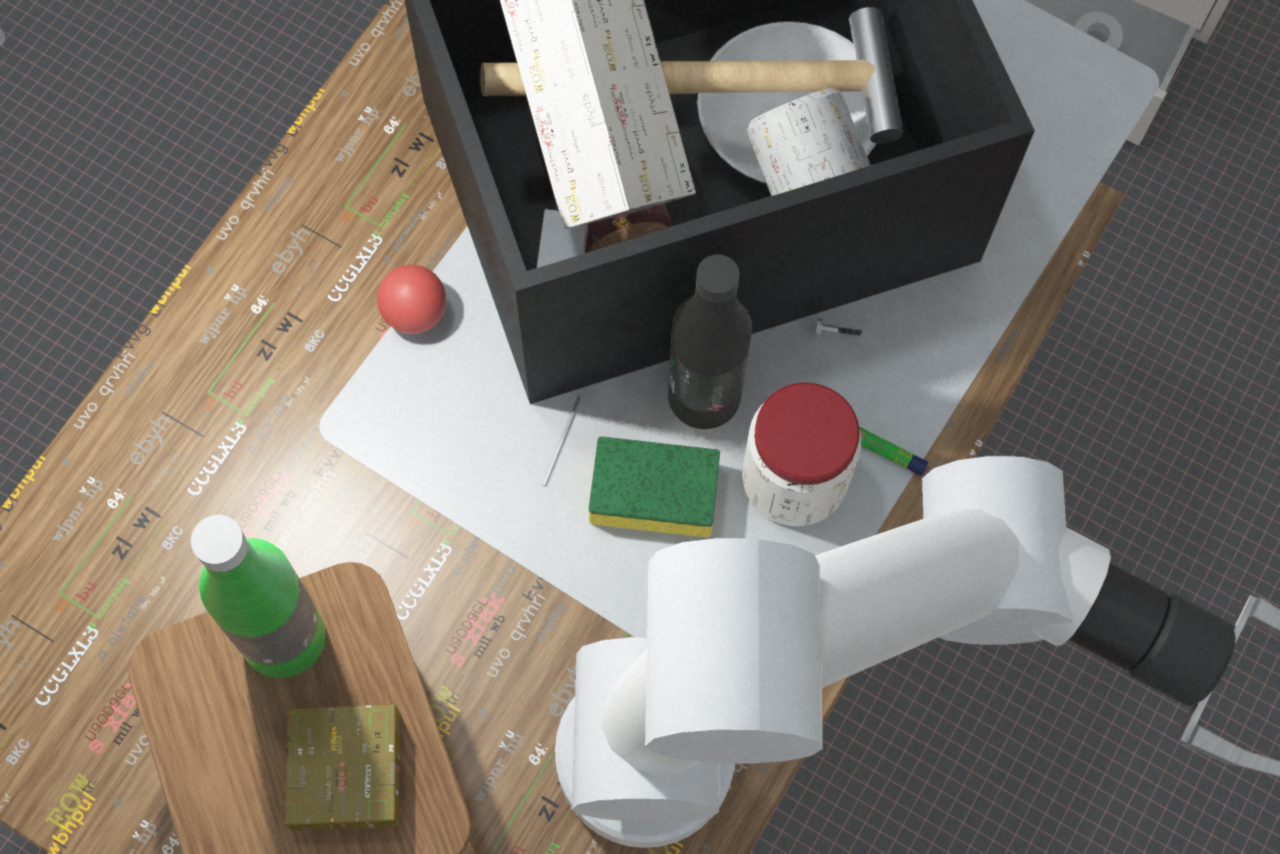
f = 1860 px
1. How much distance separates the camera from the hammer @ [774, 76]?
1.49 m
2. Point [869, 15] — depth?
1.52 m
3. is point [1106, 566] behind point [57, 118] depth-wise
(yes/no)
no
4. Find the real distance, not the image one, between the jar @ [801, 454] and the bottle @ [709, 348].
0.11 m
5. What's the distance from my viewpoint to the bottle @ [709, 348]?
1.37 m
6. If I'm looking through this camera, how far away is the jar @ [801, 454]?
1.39 m
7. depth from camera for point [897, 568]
1.19 m
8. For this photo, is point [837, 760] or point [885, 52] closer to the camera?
point [885, 52]
